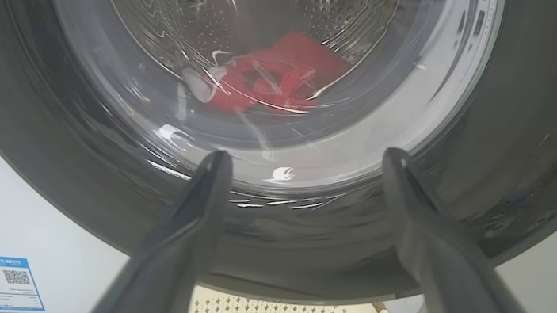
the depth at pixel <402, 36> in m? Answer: about 0.359 m
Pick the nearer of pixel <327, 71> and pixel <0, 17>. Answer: pixel <0, 17>
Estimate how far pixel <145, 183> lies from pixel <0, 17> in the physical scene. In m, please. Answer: about 0.176 m
